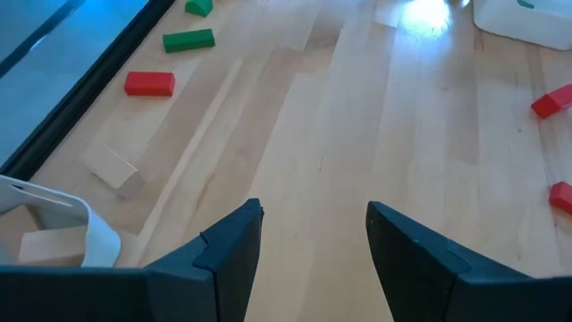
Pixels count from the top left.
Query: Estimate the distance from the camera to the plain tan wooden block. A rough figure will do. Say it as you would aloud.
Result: Three hundred fourteen millimetres.
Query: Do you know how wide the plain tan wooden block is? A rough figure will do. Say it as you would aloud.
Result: Thirty millimetres.
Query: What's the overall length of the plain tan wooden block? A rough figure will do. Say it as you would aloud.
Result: Seventy millimetres.
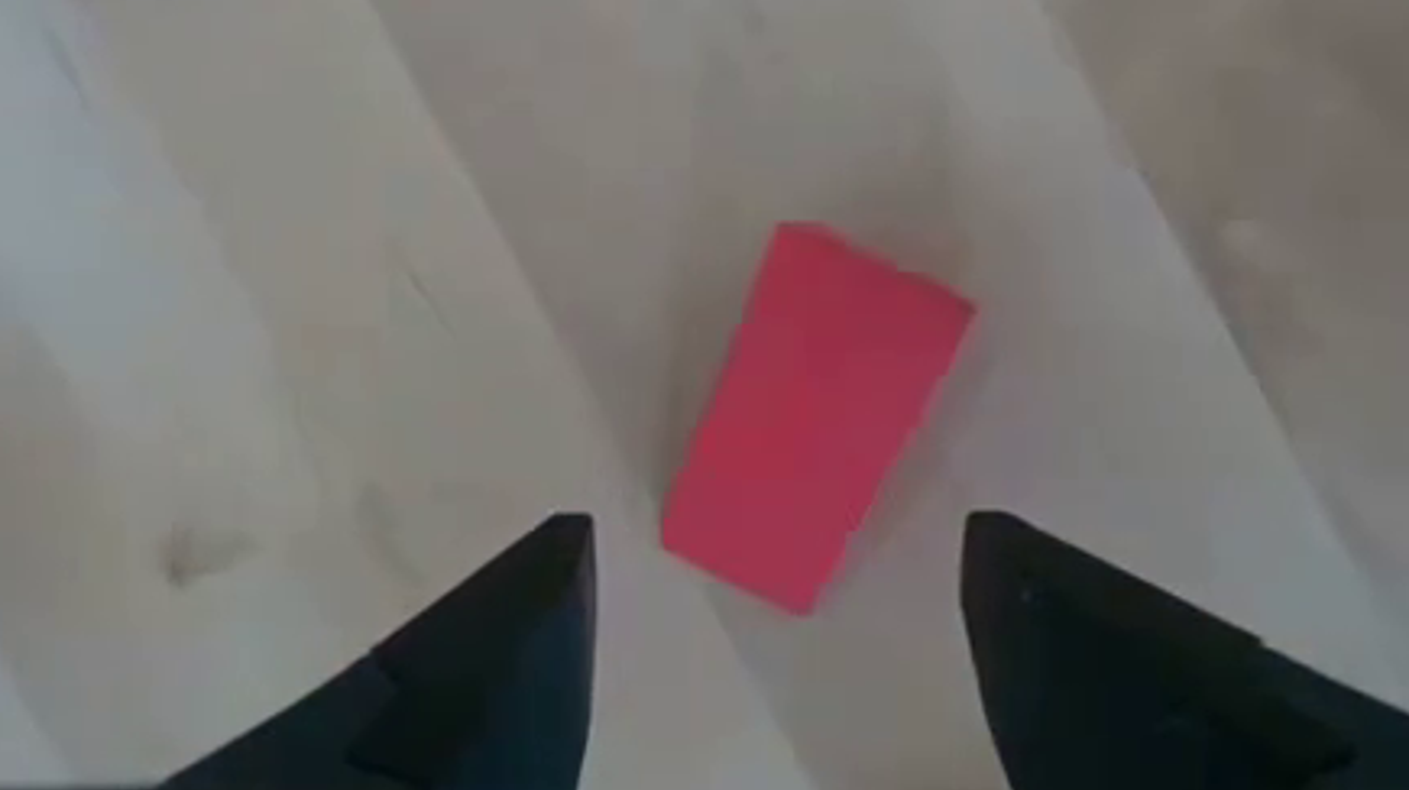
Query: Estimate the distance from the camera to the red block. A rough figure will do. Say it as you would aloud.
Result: One hundred sixty-nine millimetres.
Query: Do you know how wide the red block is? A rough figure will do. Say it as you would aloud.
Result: Thirty-two millimetres.
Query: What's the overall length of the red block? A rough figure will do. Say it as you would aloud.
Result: Fifty-nine millimetres.
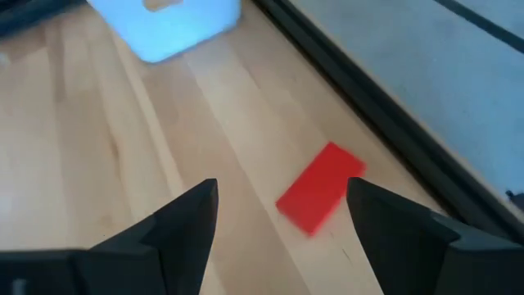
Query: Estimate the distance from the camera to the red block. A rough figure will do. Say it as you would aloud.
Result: One hundred seventy-seven millimetres.
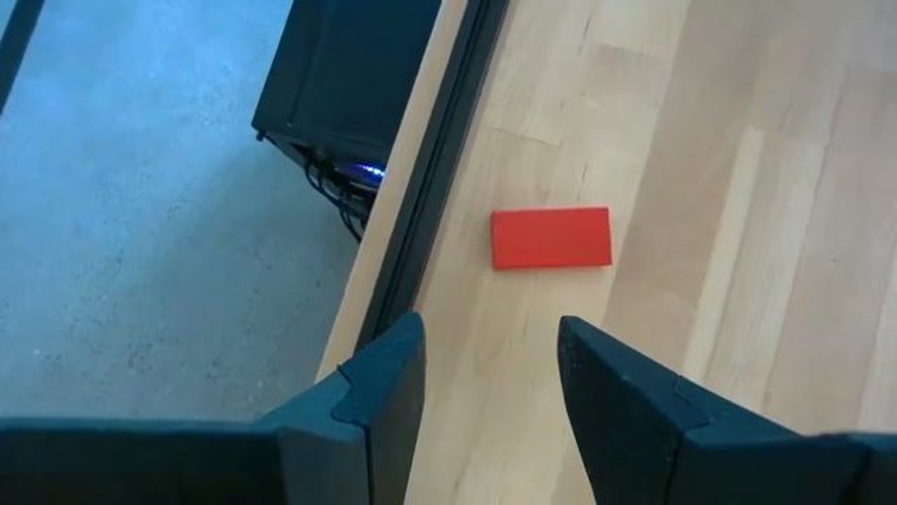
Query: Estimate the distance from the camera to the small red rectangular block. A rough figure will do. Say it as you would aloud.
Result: Two hundred thirty-four millimetres.
